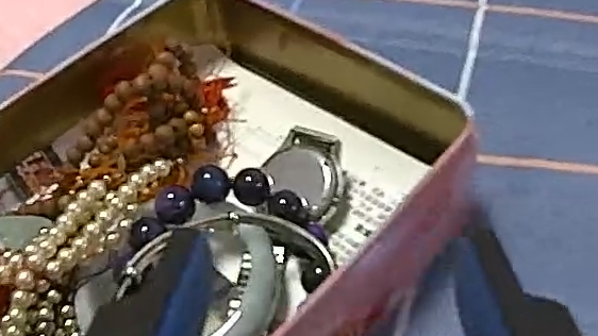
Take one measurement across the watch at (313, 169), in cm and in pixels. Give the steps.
True size ≈ 3.1 cm
Endpoints: (280, 145), (344, 193)
Apparent size = sqrt((344 - 280)^2 + (193 - 145)^2) = 80 px
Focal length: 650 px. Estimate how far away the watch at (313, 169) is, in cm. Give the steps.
Depth = focal length * true size / apparent size = 650 * 3.1 / 80 = 25.2 cm
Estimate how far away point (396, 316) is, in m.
0.210
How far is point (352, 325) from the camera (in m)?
0.191
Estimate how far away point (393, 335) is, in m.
0.205
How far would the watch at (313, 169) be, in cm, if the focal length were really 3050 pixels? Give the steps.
Depth = focal length * true size / apparent size = 3050 * 3.1 / 80 = 118.2 cm
